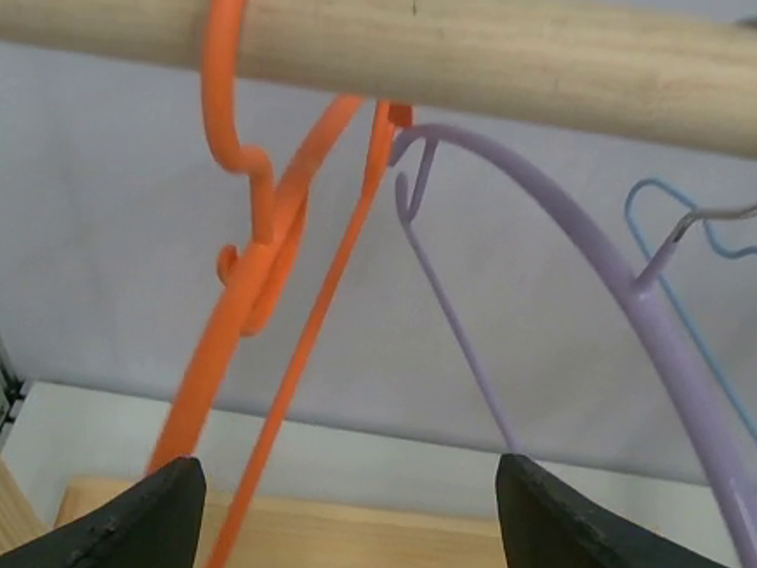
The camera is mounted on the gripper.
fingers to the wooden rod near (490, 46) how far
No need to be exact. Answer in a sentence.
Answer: I'd put it at 92 mm.
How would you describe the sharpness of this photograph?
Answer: Somewhat soft and slightly blurry
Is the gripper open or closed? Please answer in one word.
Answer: Open
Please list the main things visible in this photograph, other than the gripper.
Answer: Orange, purple and blue hangers, and a wooden rod
